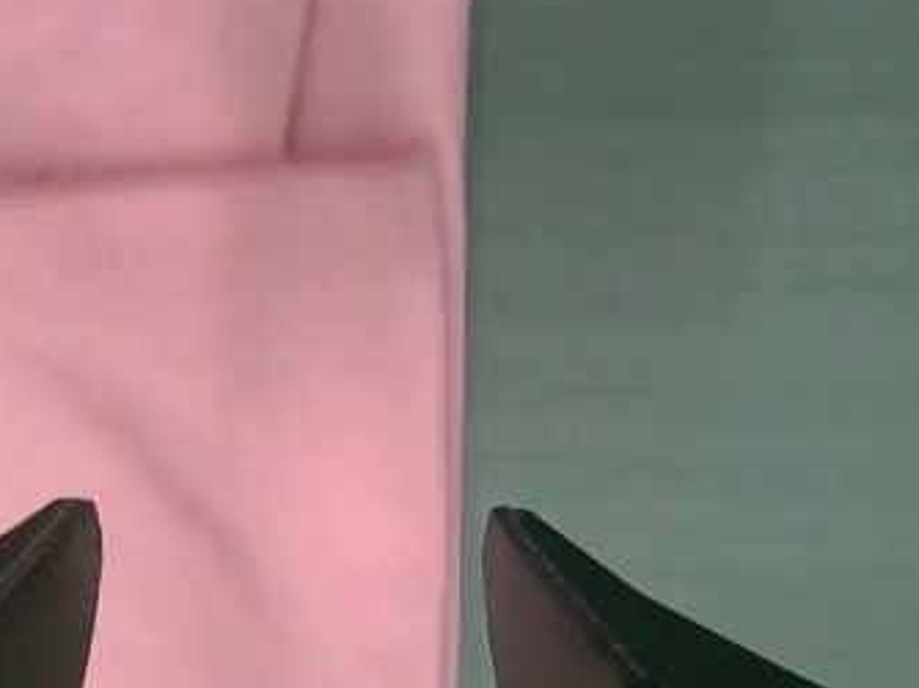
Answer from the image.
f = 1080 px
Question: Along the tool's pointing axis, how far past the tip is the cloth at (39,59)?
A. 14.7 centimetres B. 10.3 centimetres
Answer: A

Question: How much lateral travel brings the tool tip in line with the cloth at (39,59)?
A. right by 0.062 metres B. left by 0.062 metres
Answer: B

